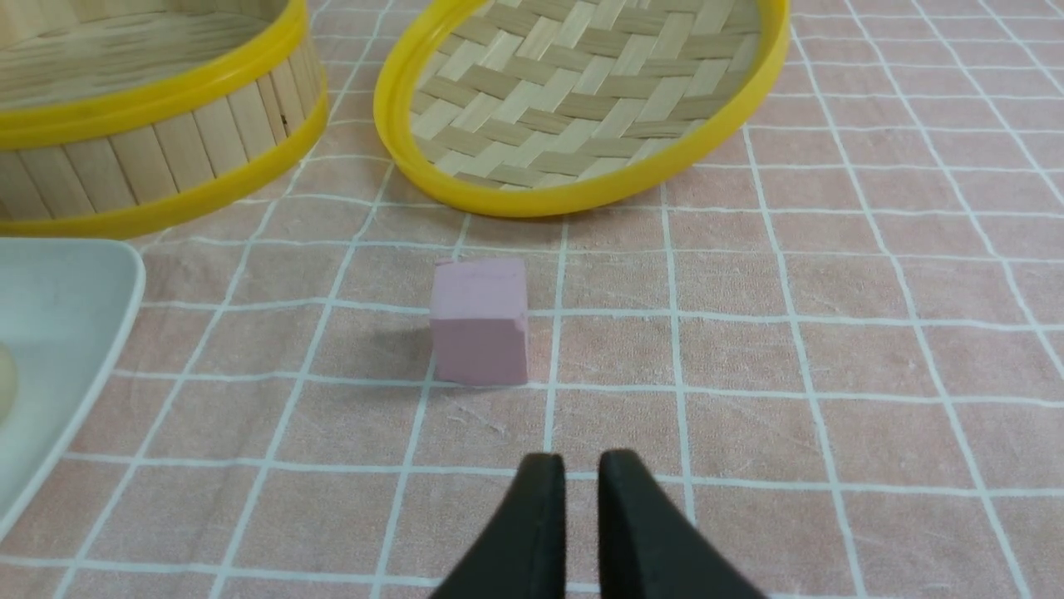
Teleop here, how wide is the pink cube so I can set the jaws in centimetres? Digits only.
3.5
